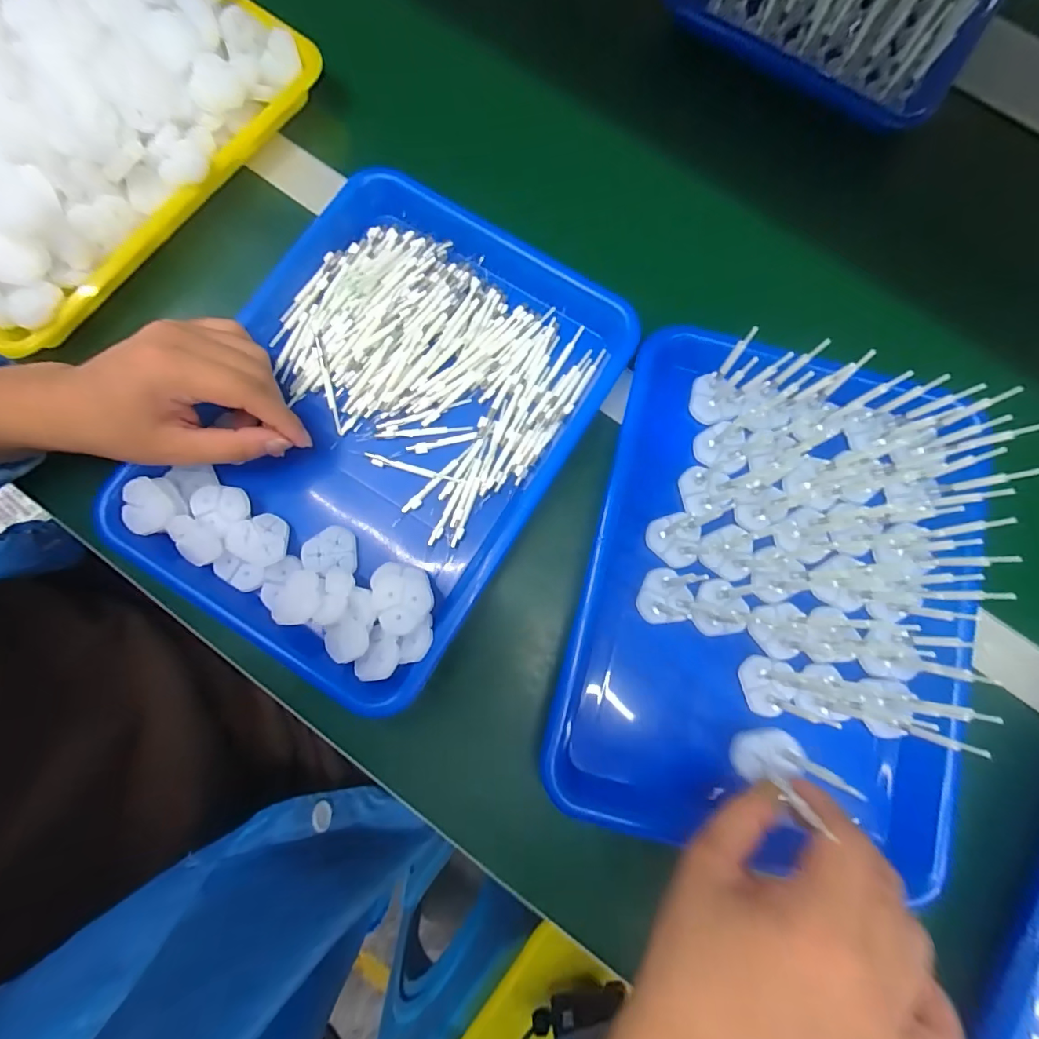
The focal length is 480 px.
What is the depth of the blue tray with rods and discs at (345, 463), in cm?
33.8
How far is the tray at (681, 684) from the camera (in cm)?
30.3
